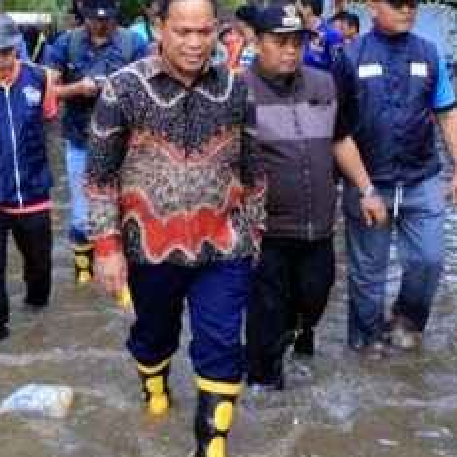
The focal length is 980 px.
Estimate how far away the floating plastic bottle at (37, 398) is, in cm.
414.1
